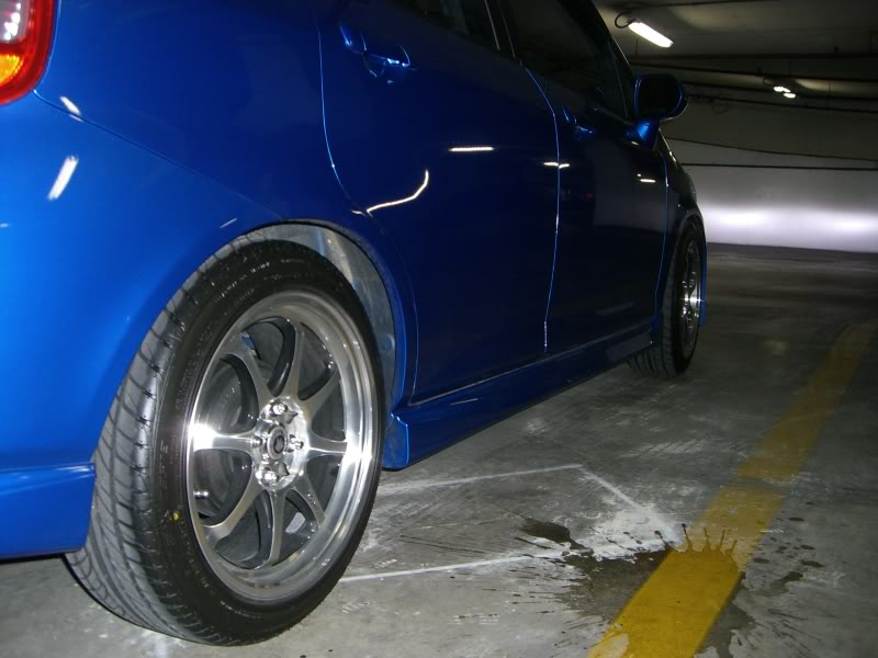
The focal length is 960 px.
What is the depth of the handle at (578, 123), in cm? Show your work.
Endpoints: (564, 105), (588, 139)
Real span: about 10.5 cm
Span in pixels = sqrt((588 - 564)^2 + (139 - 105)^2) = 42 px
Depth = focal length * real span / span in pixels = 960 * 10.5 / 42 = 240.0 cm
